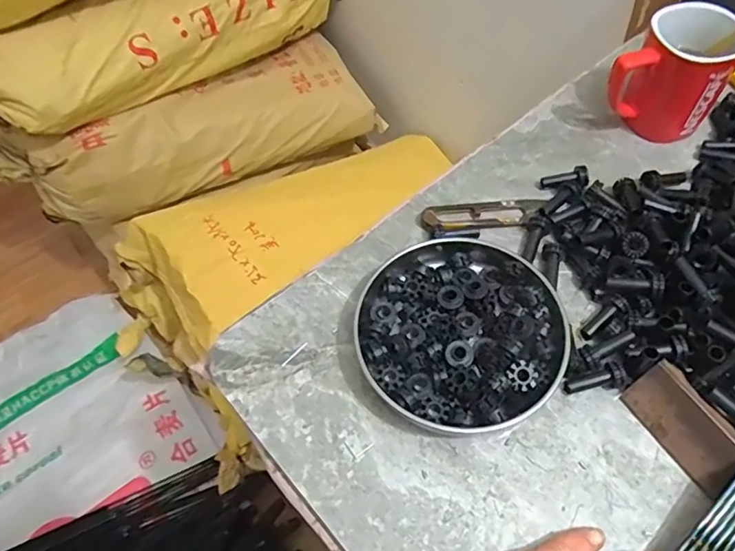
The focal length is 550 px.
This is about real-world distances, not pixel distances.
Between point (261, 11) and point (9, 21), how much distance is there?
38.0 cm

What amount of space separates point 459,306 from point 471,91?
125.1cm

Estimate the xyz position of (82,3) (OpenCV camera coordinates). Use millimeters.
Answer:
(-427, -410, 863)

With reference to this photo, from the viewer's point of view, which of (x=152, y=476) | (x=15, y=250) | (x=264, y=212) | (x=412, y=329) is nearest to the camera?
(x=412, y=329)

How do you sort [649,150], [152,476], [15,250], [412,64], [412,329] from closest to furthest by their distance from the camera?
[412,329]
[649,150]
[152,476]
[412,64]
[15,250]

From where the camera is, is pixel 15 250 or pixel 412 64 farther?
pixel 15 250

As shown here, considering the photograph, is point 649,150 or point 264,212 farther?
point 264,212

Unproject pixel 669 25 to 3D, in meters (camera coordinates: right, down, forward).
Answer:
(0.253, -0.209, 0.438)

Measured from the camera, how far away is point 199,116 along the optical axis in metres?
1.01

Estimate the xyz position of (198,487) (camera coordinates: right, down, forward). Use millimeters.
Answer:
(-335, 424, 1124)

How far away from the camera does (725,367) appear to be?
0.34m

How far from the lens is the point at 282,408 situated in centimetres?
36.9

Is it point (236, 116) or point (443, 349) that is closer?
point (443, 349)

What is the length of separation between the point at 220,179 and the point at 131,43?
0.30 m

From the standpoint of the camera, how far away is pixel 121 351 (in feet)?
4.12

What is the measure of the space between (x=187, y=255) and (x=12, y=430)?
65.3 cm

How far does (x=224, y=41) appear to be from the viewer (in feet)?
3.23

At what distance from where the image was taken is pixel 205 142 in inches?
40.27

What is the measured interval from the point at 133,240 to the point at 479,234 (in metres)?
0.81

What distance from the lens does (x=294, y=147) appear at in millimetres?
1124

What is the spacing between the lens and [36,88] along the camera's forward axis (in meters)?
0.82

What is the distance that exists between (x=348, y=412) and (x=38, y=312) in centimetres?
141.3

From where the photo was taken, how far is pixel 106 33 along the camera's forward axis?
0.87m
